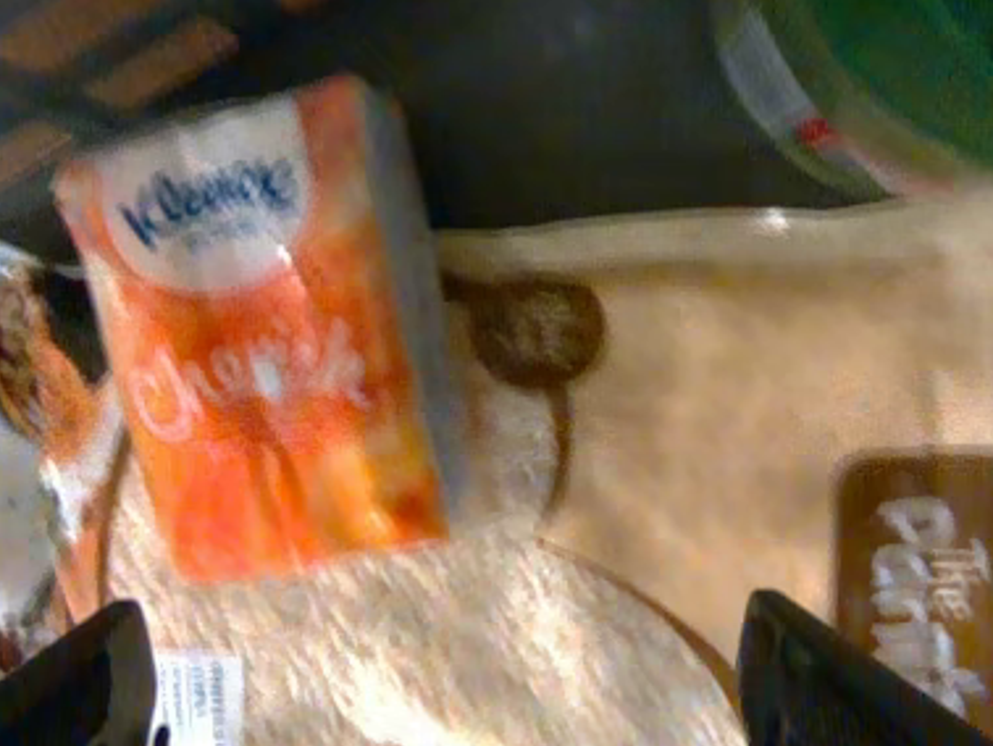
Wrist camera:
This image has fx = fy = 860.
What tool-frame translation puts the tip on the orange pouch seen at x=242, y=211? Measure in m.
Left 0.031 m, up 0.033 m, forward 0.054 m
